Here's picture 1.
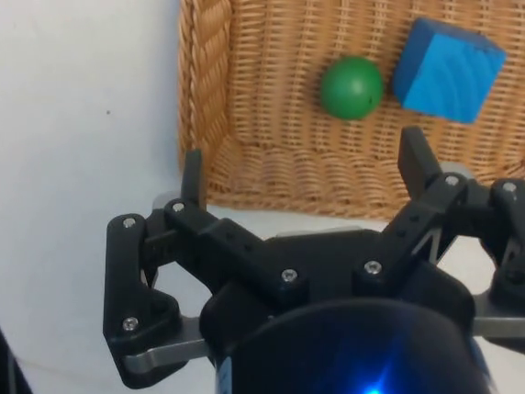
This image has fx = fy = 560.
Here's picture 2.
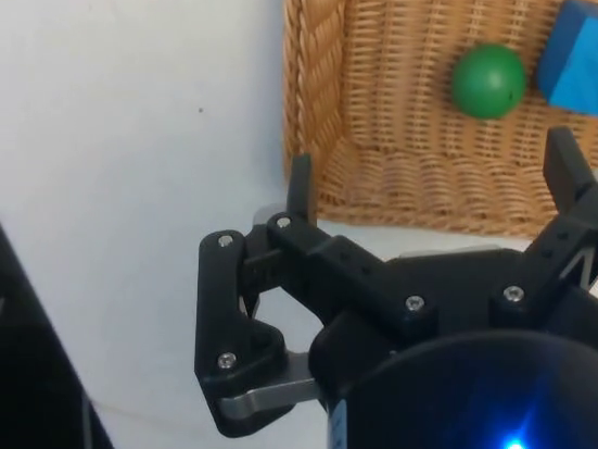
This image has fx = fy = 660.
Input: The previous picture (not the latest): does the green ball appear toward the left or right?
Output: Right
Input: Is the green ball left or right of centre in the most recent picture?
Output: Right
